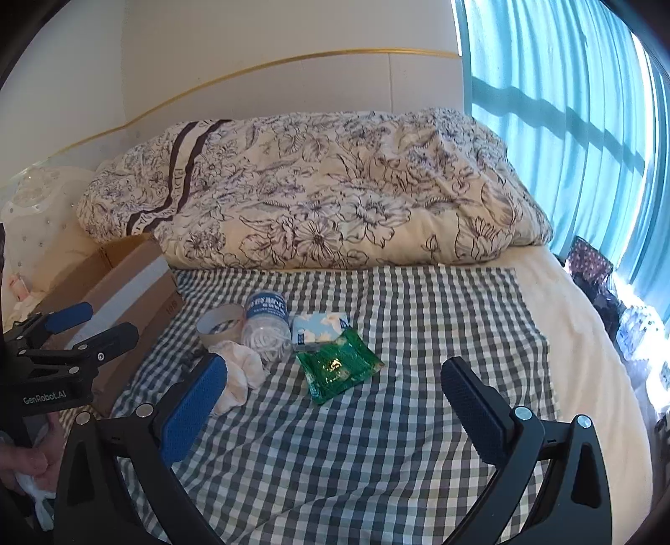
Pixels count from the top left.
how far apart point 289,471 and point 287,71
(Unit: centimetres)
135.9cm

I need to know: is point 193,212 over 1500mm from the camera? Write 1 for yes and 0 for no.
0

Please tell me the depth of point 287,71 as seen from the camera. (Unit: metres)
0.891m

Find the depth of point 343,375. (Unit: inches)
11.0in

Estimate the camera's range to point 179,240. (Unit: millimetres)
508mm

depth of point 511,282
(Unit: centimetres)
34.7cm

